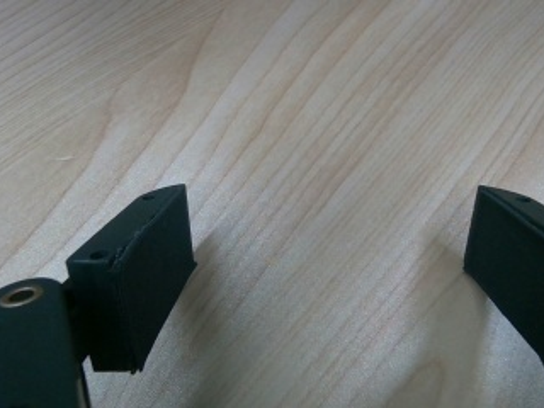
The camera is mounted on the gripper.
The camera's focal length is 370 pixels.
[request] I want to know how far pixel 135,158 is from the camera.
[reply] About 12.2 cm
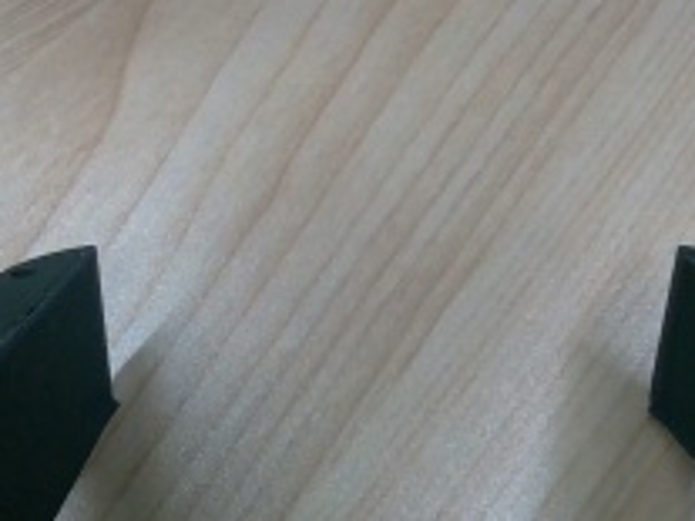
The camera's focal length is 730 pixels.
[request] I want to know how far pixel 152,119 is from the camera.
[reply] About 12.4 cm
